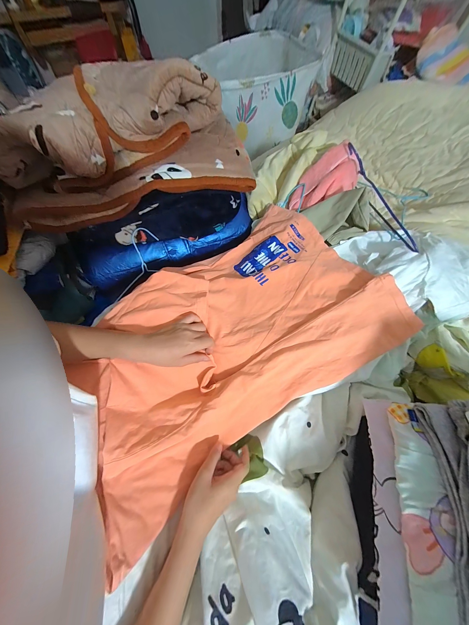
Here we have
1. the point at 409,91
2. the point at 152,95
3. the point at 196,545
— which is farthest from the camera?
the point at 409,91

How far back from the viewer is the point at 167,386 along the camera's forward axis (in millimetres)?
399

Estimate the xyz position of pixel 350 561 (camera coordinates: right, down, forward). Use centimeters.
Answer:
(16.6, 35.6, 29.6)

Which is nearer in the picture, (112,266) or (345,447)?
(345,447)

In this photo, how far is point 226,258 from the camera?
52.3 cm

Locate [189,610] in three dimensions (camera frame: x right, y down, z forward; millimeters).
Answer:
(-58, 383, 266)

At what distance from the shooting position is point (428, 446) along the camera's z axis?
0.267m

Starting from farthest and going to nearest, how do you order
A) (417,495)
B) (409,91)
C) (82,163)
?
(409,91)
(82,163)
(417,495)

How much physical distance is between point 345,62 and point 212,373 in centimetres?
139.7

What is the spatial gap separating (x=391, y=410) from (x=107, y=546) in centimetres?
41.5

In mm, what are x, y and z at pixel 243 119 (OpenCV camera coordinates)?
(37, -777, 833)

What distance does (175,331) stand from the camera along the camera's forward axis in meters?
0.365

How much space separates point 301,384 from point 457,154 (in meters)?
0.841

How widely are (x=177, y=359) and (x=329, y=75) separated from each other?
4.737 ft

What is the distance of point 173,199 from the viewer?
45.4cm

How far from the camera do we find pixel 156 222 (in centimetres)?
49.1

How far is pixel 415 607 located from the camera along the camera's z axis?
21.5 centimetres

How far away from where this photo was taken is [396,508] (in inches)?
10.25

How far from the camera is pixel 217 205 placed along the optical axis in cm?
50.7

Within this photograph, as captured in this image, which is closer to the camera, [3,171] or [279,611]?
[279,611]

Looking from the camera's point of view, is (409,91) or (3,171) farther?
(409,91)

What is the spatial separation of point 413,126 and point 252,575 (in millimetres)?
1214

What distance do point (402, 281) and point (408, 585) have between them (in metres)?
0.419
